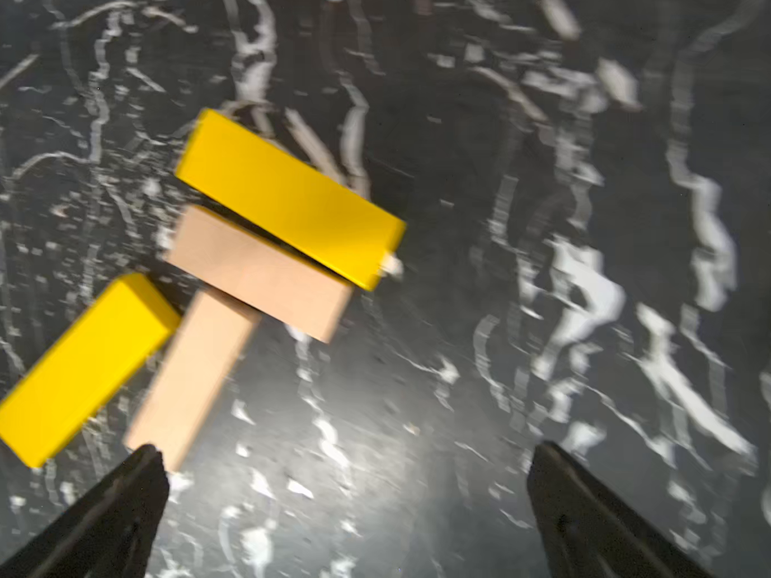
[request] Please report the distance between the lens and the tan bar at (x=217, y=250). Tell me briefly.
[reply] About 16.1 centimeters.
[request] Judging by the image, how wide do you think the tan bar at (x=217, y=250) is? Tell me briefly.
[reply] 2.6 centimeters wide.
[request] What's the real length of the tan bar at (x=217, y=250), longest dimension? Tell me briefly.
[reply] Probably 7.8 centimeters.
